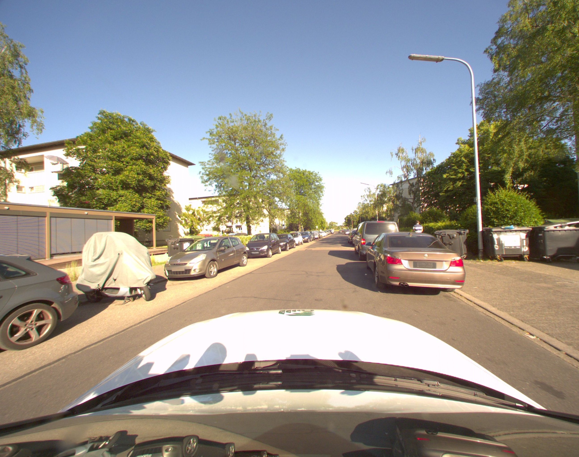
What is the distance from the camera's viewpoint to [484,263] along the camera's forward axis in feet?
26.7

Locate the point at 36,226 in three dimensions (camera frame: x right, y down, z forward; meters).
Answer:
(-12.48, -0.05, 10.50)

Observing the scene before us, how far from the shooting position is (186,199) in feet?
114

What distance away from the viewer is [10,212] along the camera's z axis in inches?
380

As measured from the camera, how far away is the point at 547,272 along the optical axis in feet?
20.5

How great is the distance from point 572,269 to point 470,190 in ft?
121

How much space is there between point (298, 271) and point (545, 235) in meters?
8.82

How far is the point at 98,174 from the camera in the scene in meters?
19.6

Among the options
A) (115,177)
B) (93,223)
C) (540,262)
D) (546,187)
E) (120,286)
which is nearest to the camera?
(120,286)

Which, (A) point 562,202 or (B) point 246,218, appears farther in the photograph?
(A) point 562,202

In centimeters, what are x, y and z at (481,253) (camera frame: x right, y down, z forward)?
(769, 105, 884)

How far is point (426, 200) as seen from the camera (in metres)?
48.5

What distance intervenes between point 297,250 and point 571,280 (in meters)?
14.0

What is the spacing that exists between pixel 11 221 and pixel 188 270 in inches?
373

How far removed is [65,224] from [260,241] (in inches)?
411

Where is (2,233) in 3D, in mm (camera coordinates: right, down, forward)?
(-12697, 278, 9459)

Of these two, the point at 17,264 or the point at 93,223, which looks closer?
the point at 17,264

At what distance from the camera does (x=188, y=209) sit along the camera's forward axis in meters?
32.4

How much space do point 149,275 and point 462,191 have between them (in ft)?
146

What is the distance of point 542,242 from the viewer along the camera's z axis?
7.75 meters

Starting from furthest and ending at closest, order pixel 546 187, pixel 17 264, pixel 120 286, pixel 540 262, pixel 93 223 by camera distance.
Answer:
pixel 546 187 > pixel 93 223 > pixel 540 262 > pixel 120 286 > pixel 17 264

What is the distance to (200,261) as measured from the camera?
7.42 metres

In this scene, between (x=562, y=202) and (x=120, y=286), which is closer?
(x=120, y=286)
